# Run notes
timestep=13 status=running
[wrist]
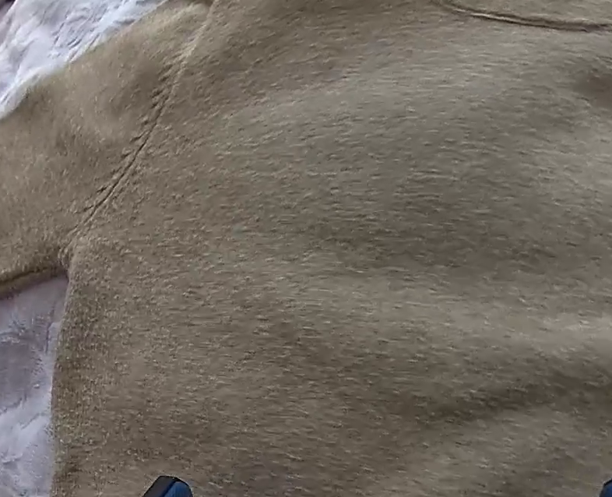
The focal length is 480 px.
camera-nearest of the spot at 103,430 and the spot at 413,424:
spot at 413,424
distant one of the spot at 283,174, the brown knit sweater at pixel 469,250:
spot at 283,174
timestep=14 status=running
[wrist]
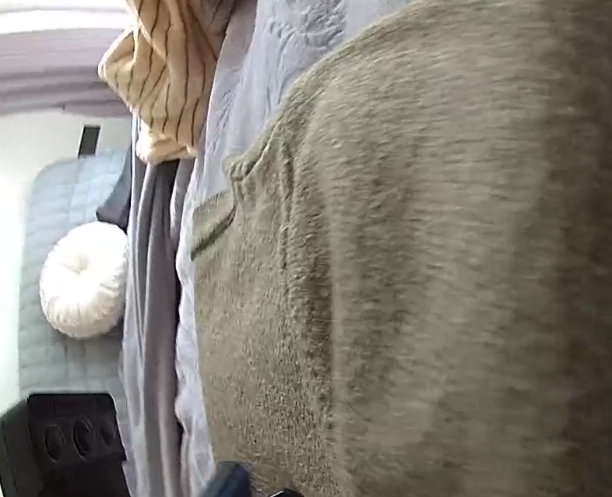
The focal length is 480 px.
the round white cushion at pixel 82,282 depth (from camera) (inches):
56.2
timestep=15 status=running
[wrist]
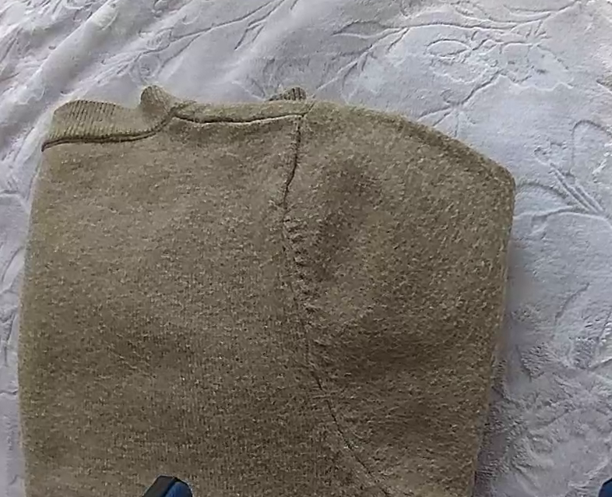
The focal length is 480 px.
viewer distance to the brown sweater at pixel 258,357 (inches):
7.3
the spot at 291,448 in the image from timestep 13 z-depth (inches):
5.8
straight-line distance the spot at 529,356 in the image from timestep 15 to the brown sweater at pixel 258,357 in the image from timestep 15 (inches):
4.4
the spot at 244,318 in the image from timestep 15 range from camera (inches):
7.6
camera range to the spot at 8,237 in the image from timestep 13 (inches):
8.9
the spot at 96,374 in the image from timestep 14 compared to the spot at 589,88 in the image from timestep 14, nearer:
spot at 589,88 in the image from timestep 14
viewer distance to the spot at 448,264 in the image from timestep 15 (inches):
7.2
